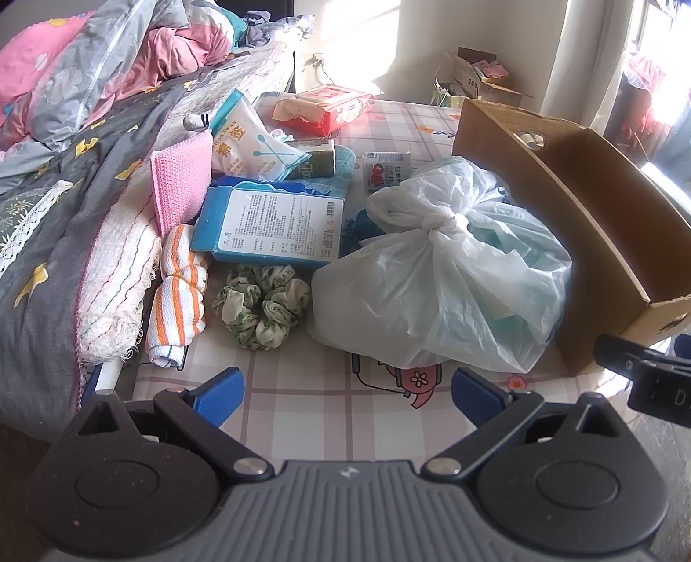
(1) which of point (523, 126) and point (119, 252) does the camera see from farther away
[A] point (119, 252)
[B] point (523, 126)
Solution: [B]
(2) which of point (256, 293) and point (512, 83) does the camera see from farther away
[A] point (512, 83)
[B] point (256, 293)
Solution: [A]
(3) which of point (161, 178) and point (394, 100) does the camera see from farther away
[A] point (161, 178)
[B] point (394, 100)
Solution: [B]
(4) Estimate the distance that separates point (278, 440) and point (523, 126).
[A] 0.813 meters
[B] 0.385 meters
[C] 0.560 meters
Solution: [C]
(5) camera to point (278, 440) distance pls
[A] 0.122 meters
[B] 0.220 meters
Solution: [B]
